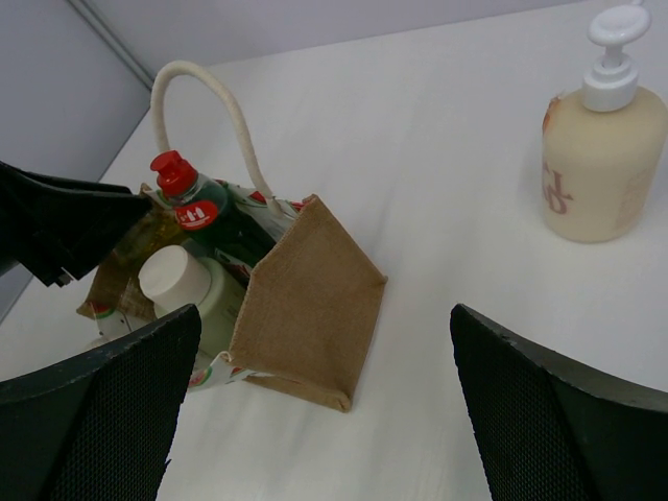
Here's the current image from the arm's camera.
The left/right gap between the gripper fingers and the red cap measures 4.6 inches left.
The cream bottle @ (606, 129) sits 9.5 inches from the gripper's fingertips.
Looking down the gripper's axis, the fingertips are behind the red cap by 6.6 inches.
